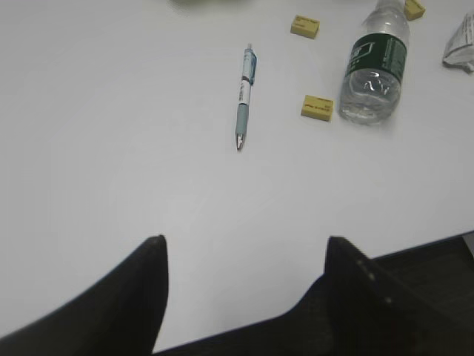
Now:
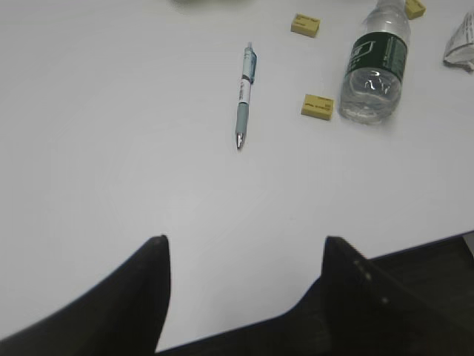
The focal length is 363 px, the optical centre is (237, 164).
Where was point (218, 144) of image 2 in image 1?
[218, 145]
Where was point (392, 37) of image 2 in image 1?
[391, 38]
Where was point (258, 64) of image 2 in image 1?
[258, 66]
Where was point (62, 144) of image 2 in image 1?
[63, 146]
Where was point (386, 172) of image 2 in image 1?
[385, 173]
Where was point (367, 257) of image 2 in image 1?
[370, 257]
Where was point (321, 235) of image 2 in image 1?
[323, 235]
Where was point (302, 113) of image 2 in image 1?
[302, 114]
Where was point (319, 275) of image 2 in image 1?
[321, 275]
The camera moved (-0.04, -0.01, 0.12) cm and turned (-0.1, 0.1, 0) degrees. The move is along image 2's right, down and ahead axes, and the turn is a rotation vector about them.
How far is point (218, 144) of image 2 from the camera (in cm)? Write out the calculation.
Same point in image 1: (218, 145)
Lens distortion: small
With the camera's turn undone = (218, 145) rotated by (0.1, -0.1, 0) degrees = (217, 144)
Shift in x = 217 - 218 = -1 px, too small to triangulate
Depth by eye: about 38.7 cm
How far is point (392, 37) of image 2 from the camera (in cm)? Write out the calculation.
Same point in image 1: (391, 38)
Lens distortion: small
With the camera's turn undone = (391, 38) rotated by (0.1, -0.1, 0) degrees = (390, 37)
Shift in x = 390 - 392 = -2 px, too small to triangulate
Depth by eye: about 38.3 cm
